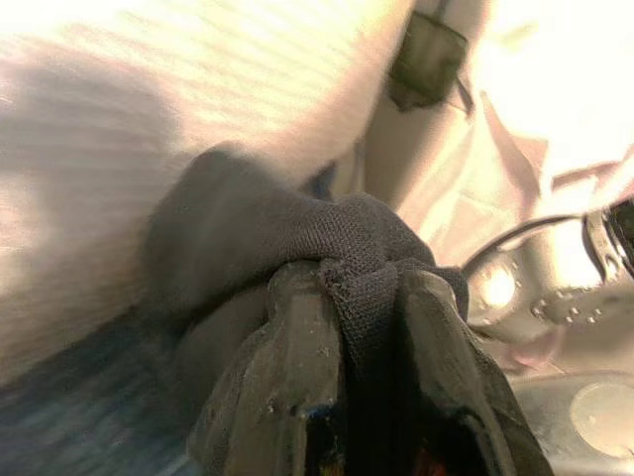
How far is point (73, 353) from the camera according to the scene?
194 mm

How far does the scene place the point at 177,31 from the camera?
14.0 centimetres

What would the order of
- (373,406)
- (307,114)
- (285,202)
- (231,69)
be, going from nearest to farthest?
(373,406)
(285,202)
(231,69)
(307,114)

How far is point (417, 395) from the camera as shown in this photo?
0.062 metres

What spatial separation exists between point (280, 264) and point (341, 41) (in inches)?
6.91

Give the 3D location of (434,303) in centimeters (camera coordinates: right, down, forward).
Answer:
(2.1, 1.2, 7.3)

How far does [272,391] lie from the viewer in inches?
2.33

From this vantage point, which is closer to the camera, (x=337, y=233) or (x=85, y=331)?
(x=337, y=233)

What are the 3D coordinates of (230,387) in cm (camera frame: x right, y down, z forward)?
(-1.6, 2.7, 7.1)

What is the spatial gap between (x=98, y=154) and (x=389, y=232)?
0.358 ft

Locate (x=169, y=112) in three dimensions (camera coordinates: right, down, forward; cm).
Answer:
(-5.8, -4.7, 15.3)

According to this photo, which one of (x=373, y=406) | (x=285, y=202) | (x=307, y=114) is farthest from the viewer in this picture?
(x=307, y=114)

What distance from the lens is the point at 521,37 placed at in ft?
1.123

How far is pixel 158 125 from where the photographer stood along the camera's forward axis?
15.2 centimetres

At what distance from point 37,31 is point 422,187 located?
1.273 feet

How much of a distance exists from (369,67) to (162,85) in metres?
0.169

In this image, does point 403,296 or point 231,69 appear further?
point 231,69

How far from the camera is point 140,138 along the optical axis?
14.9 cm

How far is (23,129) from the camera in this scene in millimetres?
118

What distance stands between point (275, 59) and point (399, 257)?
0.437 feet

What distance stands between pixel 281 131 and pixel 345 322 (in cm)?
16.4

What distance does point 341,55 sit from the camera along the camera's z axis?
23.1 cm

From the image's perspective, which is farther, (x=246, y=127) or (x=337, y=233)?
(x=246, y=127)
